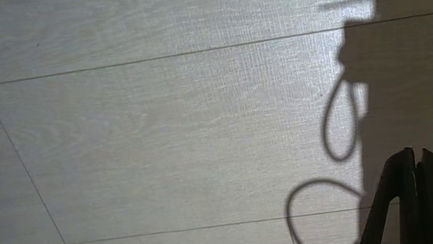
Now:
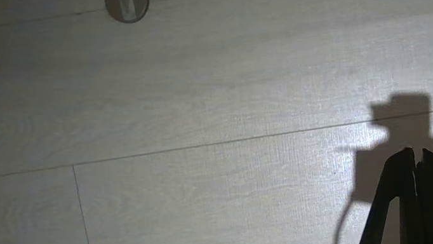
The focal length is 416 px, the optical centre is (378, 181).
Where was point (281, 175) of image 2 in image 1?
[253, 98]
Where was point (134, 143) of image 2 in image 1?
[55, 58]
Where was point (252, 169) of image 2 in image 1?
[215, 92]
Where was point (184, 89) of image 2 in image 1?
out of view
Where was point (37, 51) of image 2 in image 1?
out of view
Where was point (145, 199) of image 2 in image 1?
[86, 129]
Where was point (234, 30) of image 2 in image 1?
out of view
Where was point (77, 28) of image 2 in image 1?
out of view
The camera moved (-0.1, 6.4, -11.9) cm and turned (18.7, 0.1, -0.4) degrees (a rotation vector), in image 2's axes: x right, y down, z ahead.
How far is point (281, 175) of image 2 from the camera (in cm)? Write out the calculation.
Match in image 1: (253, 98)
Lens distortion: small
Corrected for the turn = (253, 98) rotated by (-18.7, -0.1, 0.4) degrees = (254, 234)
Disparity in y = 234 - 175 = 59 px
Pixels from centre = 234 - 181 = 53 px
Depth = (focal length × move down - pixels from centre × move ahead) / disparity = (416 × 6.4 - 53 × (-11.9)) / 59 = (2662.4 - (-630.7)) / 59 = 3293.1 / 59 = 55.8 cm
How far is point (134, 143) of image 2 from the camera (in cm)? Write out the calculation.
Match in image 1: (55, 58)
Lens distortion: small
Corrected for the turn = (55, 58) rotated by (-18.7, -0.1, 0.4) degrees = (68, 195)
Disparity in x = 68 - 134 = -66 px
Pixels from centre = 68 - 378 = -310 px
Depth = (focal length × move right - pixels from centre × move ahead) / disparity = (416 × (-0.1) - (-310) × (-11.9)) / (-66) = (-41.6 - 3689) / (-66) = -3730.6 / (-66) = 56.5 cm
